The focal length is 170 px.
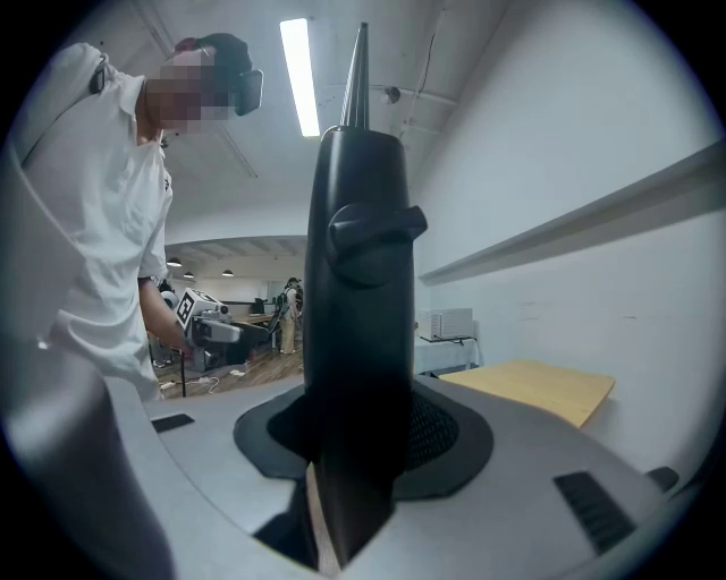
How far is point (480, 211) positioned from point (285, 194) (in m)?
3.179

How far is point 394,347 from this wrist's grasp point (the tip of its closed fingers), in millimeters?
44

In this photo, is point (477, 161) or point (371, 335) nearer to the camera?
point (371, 335)

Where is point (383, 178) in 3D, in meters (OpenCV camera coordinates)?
(0.011, -0.058, 0.080)

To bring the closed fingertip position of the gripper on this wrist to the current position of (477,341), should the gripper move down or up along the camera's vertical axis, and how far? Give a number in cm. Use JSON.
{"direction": "down", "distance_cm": 44.2}

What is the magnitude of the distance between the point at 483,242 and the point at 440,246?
0.756 metres

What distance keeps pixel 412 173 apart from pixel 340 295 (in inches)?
131.22

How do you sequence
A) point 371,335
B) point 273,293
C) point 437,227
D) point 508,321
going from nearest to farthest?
point 371,335, point 508,321, point 437,227, point 273,293

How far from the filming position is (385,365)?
76 millimetres

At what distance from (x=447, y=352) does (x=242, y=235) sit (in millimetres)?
3670

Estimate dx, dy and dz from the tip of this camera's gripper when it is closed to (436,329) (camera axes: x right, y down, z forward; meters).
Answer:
(0.603, 0.280, 1.215)

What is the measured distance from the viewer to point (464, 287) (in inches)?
65.23

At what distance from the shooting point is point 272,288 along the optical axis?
4899mm

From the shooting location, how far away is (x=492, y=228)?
1132mm

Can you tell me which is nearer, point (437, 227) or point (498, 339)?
point (498, 339)

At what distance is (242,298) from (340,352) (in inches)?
236.79

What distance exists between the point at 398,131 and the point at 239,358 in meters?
2.840

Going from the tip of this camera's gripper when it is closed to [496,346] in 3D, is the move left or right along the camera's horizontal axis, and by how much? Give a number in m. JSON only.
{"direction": "right", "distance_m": 1.095}

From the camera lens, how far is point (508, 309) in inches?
42.02

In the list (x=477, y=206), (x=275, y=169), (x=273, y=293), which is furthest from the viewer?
(x=273, y=293)

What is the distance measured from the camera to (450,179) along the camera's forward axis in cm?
163.8

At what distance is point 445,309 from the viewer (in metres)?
1.327

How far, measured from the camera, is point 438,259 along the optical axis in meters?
2.072

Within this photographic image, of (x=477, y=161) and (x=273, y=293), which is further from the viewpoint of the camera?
(x=273, y=293)

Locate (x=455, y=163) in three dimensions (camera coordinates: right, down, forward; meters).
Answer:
(1.009, -1.376, 1.497)

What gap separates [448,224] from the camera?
180.0 centimetres

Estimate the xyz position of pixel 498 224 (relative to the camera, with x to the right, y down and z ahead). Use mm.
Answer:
(1036, -491, 1067)
